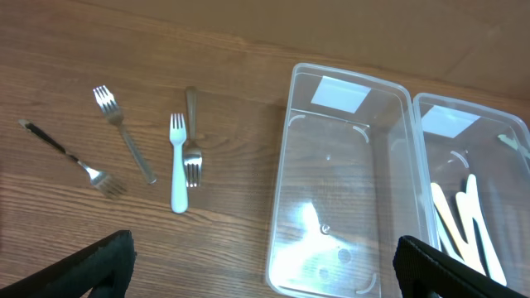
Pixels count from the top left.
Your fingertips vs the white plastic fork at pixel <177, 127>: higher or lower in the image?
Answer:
lower
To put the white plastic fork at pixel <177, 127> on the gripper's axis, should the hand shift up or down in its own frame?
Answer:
down
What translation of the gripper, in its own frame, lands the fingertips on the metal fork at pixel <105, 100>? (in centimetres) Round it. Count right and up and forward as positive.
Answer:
[-25, -4, 34]
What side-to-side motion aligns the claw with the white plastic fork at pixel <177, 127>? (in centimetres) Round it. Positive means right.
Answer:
-14
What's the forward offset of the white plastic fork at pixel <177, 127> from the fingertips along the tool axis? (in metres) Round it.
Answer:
0.33
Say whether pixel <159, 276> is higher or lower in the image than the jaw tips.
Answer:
lower
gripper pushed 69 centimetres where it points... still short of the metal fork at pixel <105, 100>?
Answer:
no
